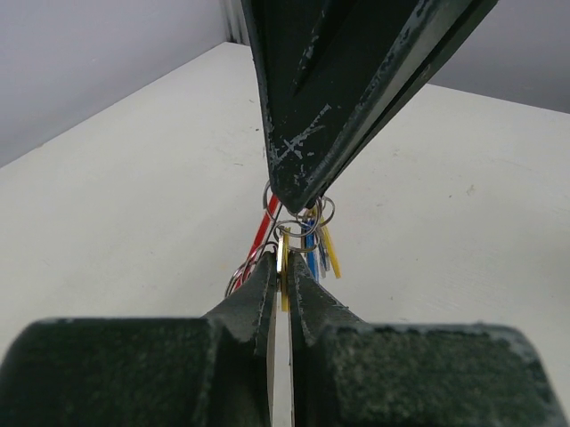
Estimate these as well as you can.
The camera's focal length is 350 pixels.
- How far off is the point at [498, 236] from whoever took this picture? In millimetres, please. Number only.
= 325
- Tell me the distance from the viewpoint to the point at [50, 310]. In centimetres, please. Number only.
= 31.0
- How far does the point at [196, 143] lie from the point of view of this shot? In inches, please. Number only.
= 18.4
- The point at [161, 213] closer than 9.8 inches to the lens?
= no
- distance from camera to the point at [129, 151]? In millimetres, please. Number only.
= 467
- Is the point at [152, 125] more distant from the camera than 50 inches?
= no
